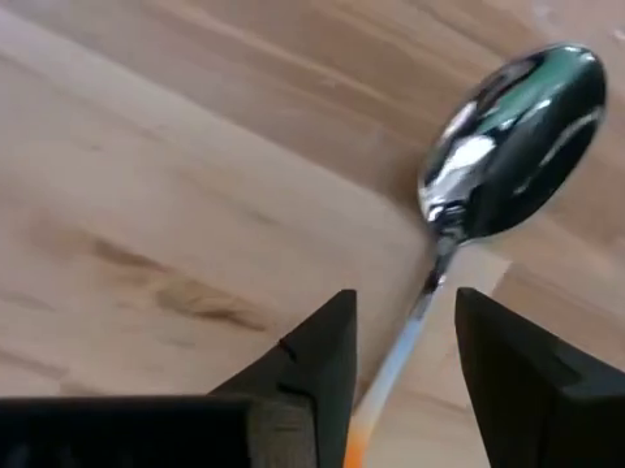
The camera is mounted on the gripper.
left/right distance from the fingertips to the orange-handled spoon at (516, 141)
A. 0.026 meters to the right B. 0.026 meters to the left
A.

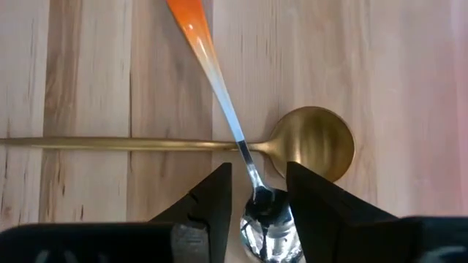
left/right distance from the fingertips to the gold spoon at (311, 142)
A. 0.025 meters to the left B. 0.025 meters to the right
B.

